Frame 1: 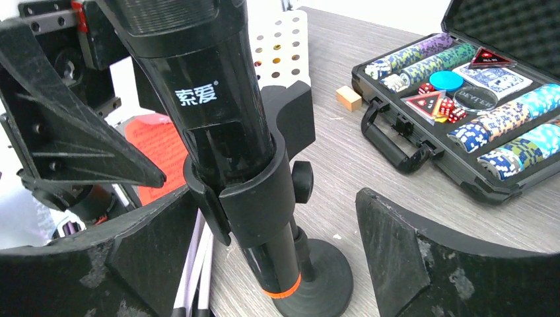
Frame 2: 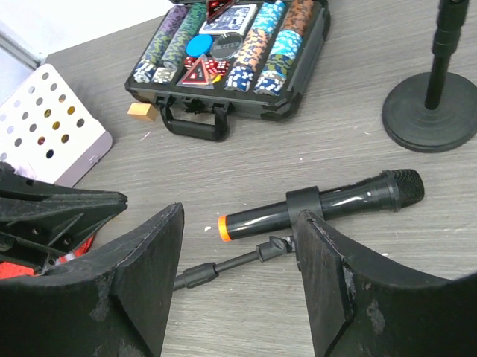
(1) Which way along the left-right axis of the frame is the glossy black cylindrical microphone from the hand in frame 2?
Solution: right
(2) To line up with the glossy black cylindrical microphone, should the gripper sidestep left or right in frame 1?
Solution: left
